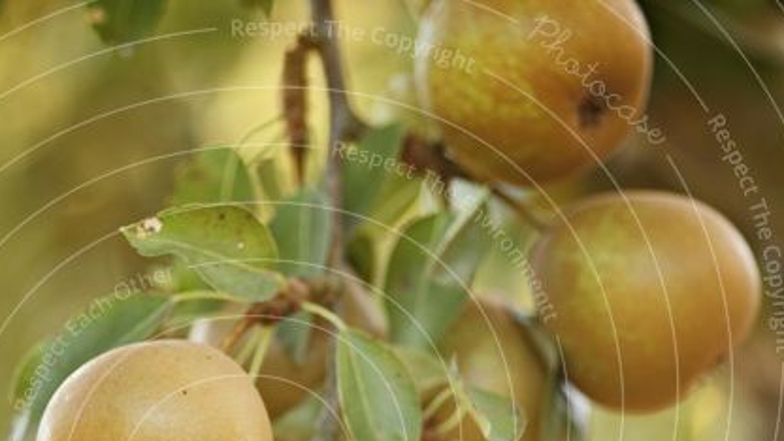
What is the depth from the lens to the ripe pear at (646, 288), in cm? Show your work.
Edge pixels: (536, 301), (761, 301)
Physical size across the line of sight ≈ 4.8 cm
Size in pixels = 761 − 536 = 225 px
Focal length ≈ 4630 px
Distance from the camera = focal length × physical size / size in pixels = 4630 × 4.8 / 225 = 98.8 cm
